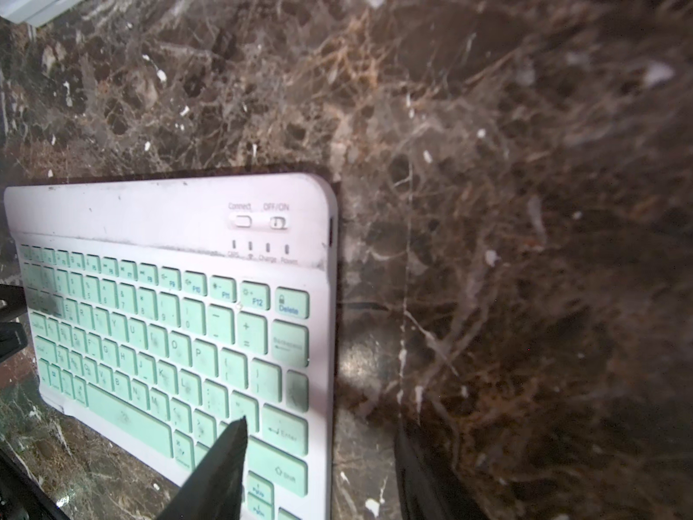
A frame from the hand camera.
Tell me the distance from the viewpoint to the keys near (x=176, y=323). Answer in cm. A rough figure will do. Answer in JSON. Answer: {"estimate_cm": 12}
depth check: the point at (x=474, y=112) beyond the point at (x=250, y=66)? Answer in JSON. Answer: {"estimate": false}
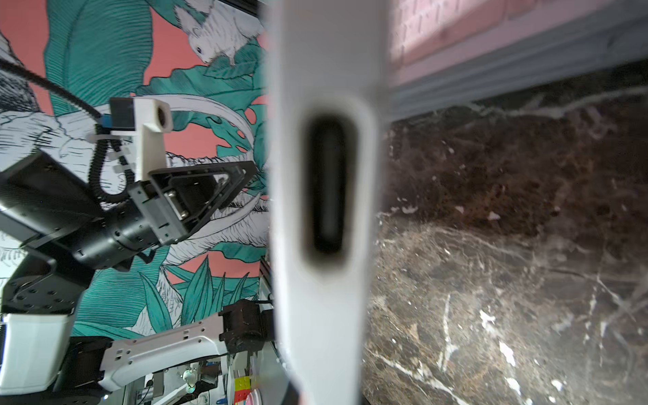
Tell me the distance from the viewpoint to the point at (x=453, y=182). Answer in cm. A rough figure will do. Answer in JSON. Answer: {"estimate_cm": 22}
depth check: the point at (x=396, y=219) beyond the point at (x=514, y=388)? Answer in JSON. Answer: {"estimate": true}
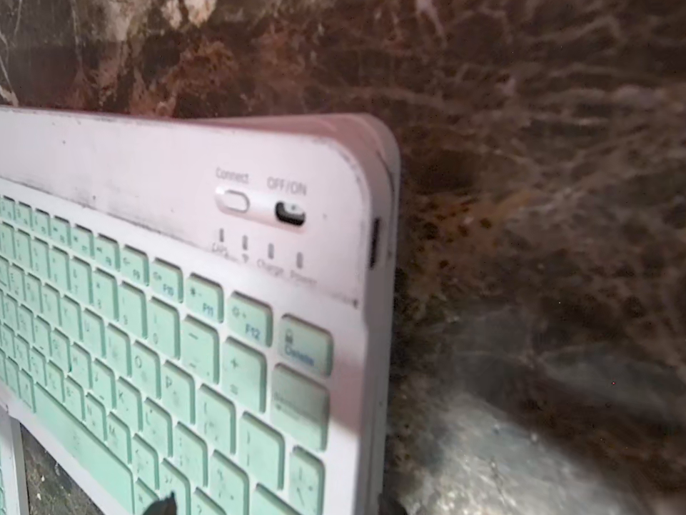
Tell me the distance from the viewpoint to the point at (x=176, y=468). Answer in cm. A rough figure will do. Answer in JSON. Answer: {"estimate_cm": 14}
depth check: the point at (x=280, y=410) beyond the point at (x=30, y=281)? Answer in JSON. Answer: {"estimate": false}
